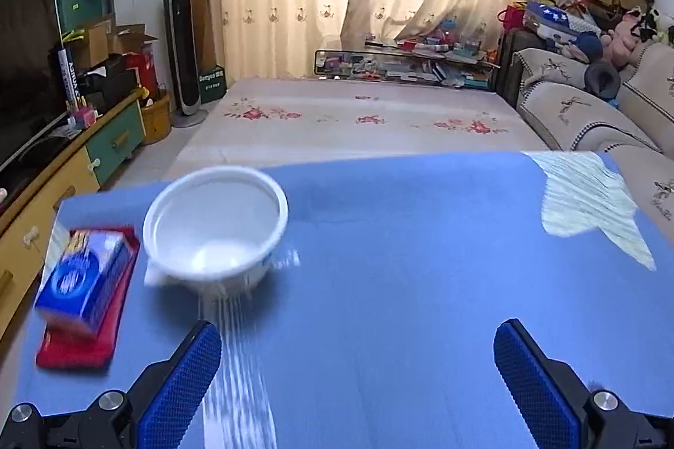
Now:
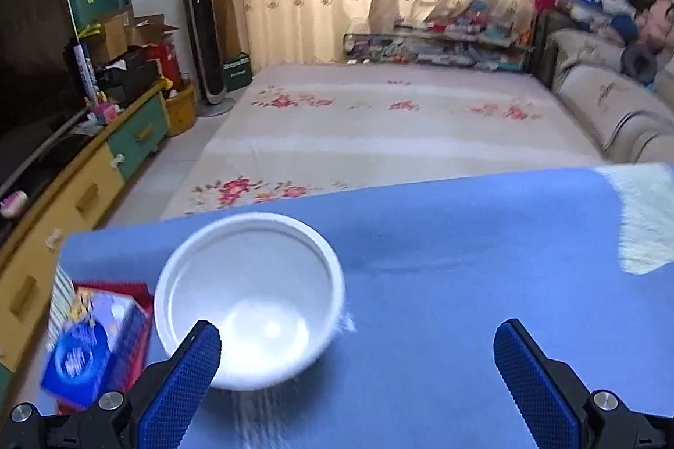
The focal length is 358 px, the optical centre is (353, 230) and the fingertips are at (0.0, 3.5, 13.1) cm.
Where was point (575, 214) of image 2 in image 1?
[501, 186]
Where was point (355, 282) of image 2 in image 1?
[301, 228]
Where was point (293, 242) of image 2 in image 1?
[253, 186]
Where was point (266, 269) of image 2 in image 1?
[231, 209]
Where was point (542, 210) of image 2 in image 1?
[472, 181]
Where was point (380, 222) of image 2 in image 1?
[324, 184]
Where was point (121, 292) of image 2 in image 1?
[112, 230]
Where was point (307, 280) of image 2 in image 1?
[261, 219]
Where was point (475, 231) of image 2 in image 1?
[405, 194]
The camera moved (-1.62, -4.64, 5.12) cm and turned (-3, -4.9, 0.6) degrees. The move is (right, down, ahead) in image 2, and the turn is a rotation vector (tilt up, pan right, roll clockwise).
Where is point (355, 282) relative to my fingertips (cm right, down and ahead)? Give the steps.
Match in image 1: (301, 228)
Lens distortion: small
Corrected for the turn = (301, 228) rotated by (3, 4.9, -0.6) degrees = (332, 210)
Shift in y = 210 − 282 = -72 px
Pixels from centre = 210 − 230 = -20 px
Depth = (focal length × move down − pixels from centre × move ahead) / shift = (358 × (-4.64) − (-20) × 5.12) / (-72) = (-1661.12 − (-102.4)) / (-72) = -1558.72 / (-72) = 21.6 cm
Right of the camera = (x − centre x) × depth / focal length = (355 − 353) × 21.6 / 358 = 0.1 cm
Down from the camera = (y − centre y) × depth / focal length = (282 − 230) × 21.6 / 358 = 3.1 cm
Offset = (right, down, depth) − fingertips = (0.1, 3.1, 21.6) − (0.0, 3.5, 13.1) = (0.1, -0.4, 8.5) cm
Between the fingers? no
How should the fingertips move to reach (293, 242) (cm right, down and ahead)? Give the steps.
Match in image 1: (253, 186)
Lens distortion: small
Corrected for the turn = (253, 186) rotated by (3, 4.9, -0.6) degrees = (284, 169)
Shift in y = 169 − 242 = -73 px
Pixels from centre = 169 − 230 = -61 px
Depth = (focal length × move down − pixels from centre × move ahead) / shift = (358 × (-4.64) − (-61) × 5.12) / (-73) = (-1661.12 − (-312.32)) / (-73) = -1348.8 / (-73) = 18.5 cm
Right of the camera = (x − centre x) × depth / focal length = (293 − 353) × 18.5 / 358 = -3.1 cm
Down from the camera = (y − centre y) × depth / focal length = (242 − 230) × 18.5 / 358 = 0.6 cm
Offset = (right, down, depth) − fingertips = (-3.1, 0.6, 18.5) − (0.0, 3.5, 13.1) = (-3.1, -2.9, 5.4) cm
Between the fingers? no
